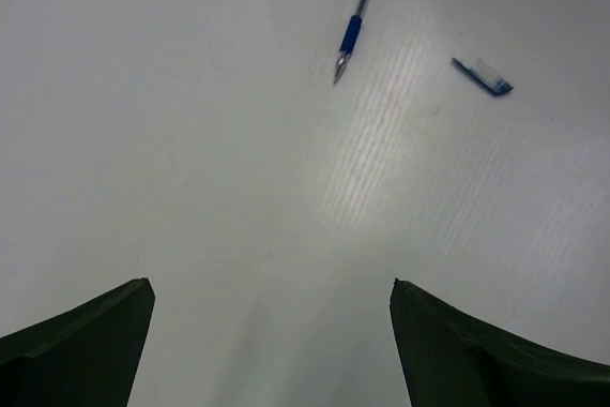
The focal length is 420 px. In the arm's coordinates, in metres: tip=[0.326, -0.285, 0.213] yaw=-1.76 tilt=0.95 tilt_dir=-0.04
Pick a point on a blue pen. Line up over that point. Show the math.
Blue pen: pixel (354, 23)
Spot straight below the gripper: (327, 276)
Error right in the image ≈ 0.027 m
Error up in the image ≈ 0.202 m
Image right, in the arm's axes = (cos(yaw), sin(yaw)) = (cos(-1.76), sin(-1.76)) = (-0.188, -0.982)
Image up, in the arm's axes = (-sin(yaw), cos(yaw)) = (0.982, -0.188)
Move = error right × image right + error up × image up = 0.027 × (-0.188, -0.982) + 0.202 × (0.982, -0.188) = (0.193, -0.064) m
Goal = tip + move = (0.326, -0.285) + (0.193, -0.064) = (0.519, -0.349) m
Length of the move = √(0.193² + (-0.064)²) = 0.203 m
Lined up already (within 0.02 m)? 0.203 ≥ 0.02, so no
